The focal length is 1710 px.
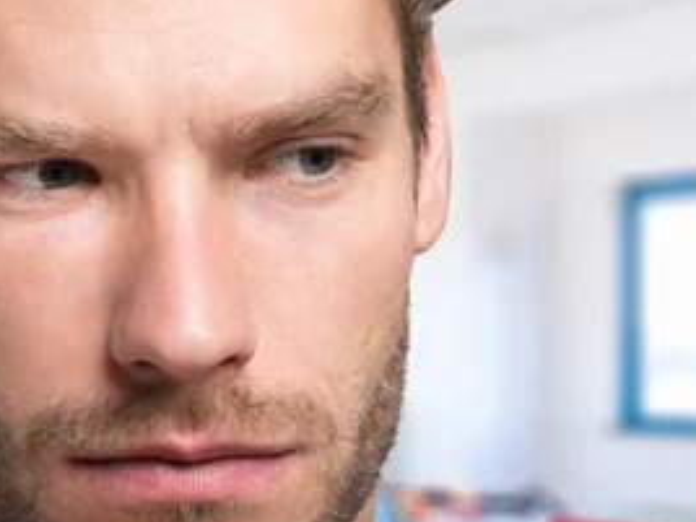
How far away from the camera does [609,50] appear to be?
7.62 m

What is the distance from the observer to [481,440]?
8611 mm

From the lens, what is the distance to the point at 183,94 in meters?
0.86

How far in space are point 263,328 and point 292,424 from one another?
5cm

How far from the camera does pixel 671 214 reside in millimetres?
8125

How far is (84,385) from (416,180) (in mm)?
289

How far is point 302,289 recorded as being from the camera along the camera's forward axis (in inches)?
35.5

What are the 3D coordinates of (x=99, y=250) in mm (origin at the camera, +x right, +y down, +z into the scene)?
(-124, -5, 867)

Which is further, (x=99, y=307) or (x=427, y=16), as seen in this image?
(x=427, y=16)

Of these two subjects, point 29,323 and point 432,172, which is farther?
point 432,172

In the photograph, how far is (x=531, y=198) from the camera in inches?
340

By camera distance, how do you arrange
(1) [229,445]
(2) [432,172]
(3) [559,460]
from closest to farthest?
(1) [229,445], (2) [432,172], (3) [559,460]

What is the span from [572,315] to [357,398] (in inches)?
307

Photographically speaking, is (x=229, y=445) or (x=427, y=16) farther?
(x=427, y=16)

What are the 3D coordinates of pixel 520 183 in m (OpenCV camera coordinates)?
(0.87, -0.39, 8.60)

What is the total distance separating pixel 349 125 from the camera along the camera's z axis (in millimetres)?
931

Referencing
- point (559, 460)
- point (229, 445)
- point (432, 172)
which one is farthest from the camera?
point (559, 460)

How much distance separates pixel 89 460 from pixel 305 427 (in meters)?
0.11

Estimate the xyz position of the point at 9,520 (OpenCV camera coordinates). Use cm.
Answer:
(-18, 14, 90)

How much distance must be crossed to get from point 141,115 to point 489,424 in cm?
786

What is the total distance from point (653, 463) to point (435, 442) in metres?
1.20

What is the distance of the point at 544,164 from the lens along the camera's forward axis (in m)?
8.71

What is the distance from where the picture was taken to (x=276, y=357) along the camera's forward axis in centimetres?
88
